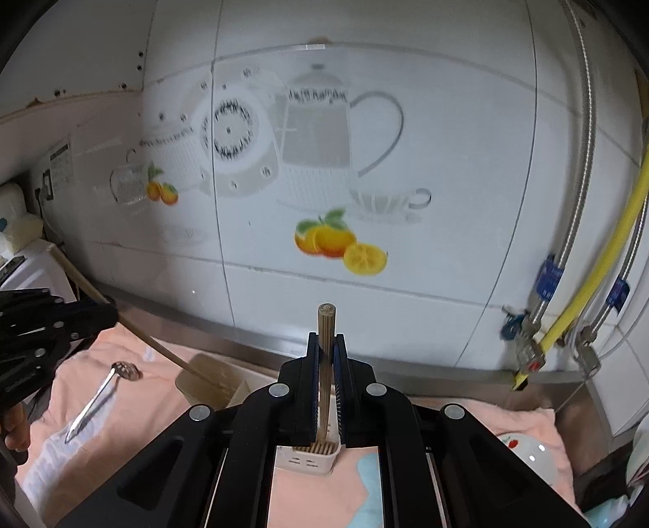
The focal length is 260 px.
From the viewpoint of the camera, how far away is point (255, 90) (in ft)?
0.662

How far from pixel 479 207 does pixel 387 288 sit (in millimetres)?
132

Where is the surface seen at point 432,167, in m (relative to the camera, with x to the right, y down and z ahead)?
(0.098, -0.088, 0.205)

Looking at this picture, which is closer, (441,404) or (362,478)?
(362,478)

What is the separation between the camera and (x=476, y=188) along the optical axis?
202 millimetres

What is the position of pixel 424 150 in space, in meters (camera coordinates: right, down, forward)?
(0.089, -0.102, 0.200)

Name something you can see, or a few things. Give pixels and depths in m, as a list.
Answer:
- white slotted caddy [308,458]: 0.218 m

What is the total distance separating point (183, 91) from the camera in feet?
0.689

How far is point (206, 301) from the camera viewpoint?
0.351m

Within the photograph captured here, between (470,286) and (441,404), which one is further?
(441,404)

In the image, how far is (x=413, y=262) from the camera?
25.3 cm

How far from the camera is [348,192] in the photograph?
23.5 cm

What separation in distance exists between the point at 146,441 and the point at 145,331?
0.223 meters

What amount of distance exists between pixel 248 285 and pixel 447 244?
0.241 metres

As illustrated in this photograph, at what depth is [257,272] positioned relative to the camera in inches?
11.95

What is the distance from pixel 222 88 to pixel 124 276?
1.299 feet

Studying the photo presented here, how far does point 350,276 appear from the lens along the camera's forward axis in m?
0.277

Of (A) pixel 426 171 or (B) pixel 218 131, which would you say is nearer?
(A) pixel 426 171
